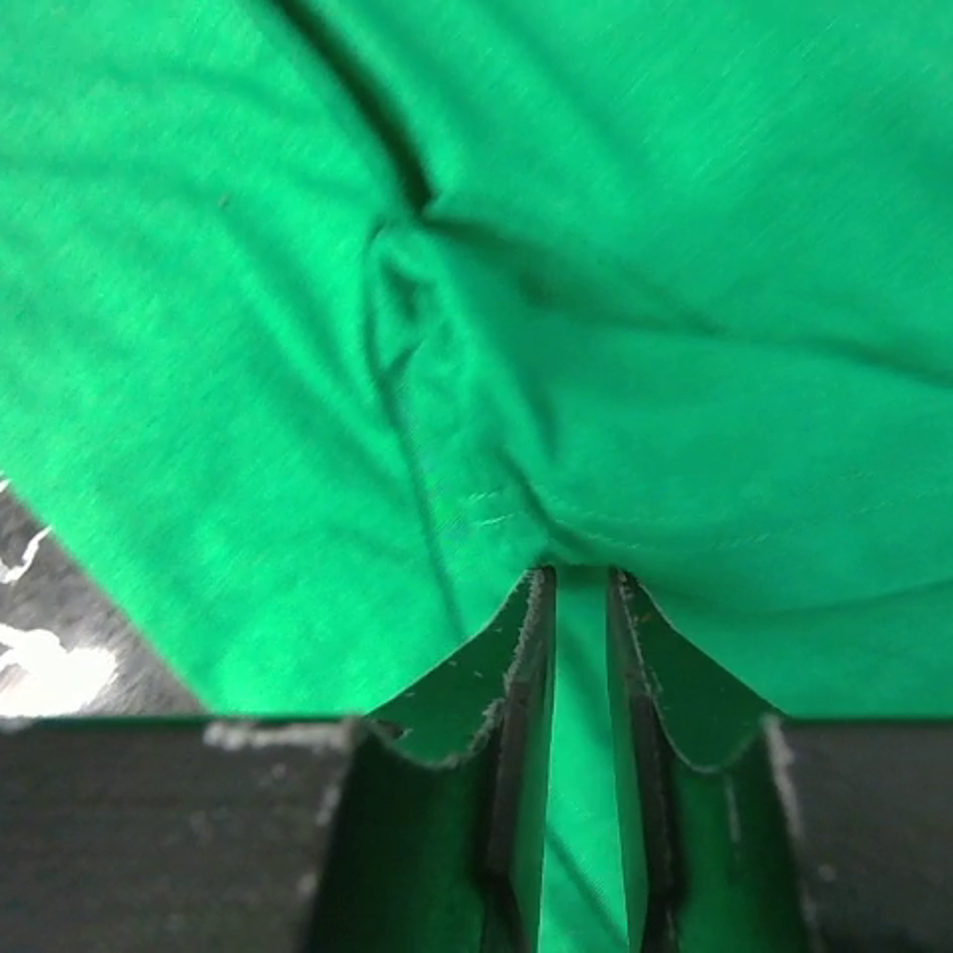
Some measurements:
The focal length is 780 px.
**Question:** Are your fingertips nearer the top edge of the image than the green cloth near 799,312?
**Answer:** No.

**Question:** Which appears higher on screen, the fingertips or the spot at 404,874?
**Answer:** The fingertips.

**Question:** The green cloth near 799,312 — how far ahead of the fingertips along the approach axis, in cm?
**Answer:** 3.3 centimeters.

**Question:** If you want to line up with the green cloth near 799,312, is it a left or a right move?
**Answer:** Right.

